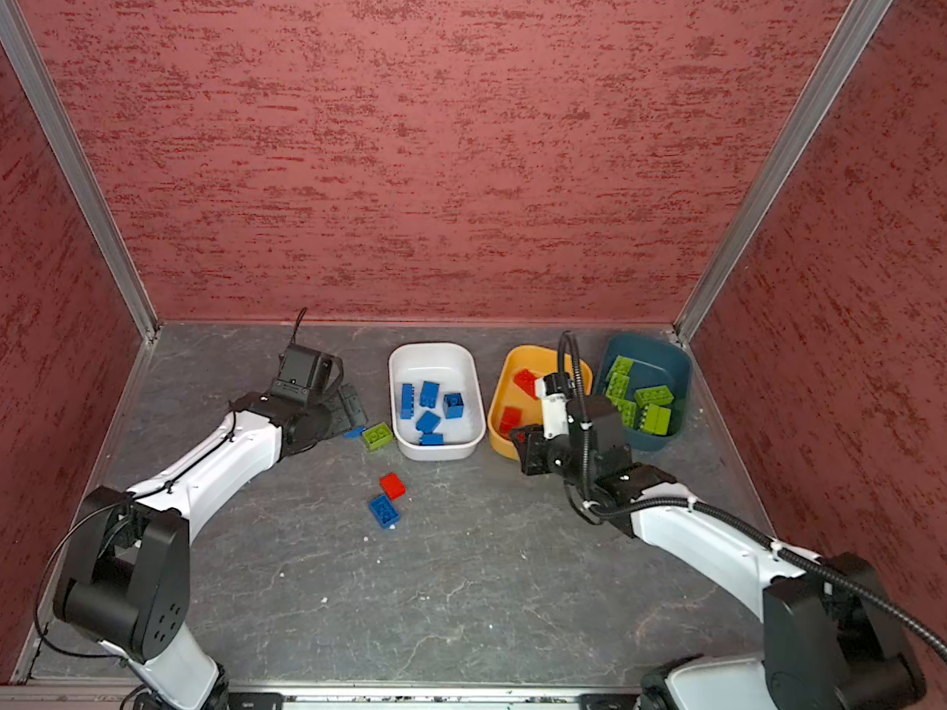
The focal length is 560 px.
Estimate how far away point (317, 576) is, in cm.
88.9
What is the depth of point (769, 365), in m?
1.01
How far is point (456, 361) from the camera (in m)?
1.12
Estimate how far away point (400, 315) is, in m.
1.26
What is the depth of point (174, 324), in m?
1.25
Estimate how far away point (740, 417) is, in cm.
109.3
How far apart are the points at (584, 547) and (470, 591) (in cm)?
20.7
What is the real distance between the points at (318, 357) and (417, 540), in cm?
37.9
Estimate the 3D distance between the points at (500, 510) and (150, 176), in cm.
84.9
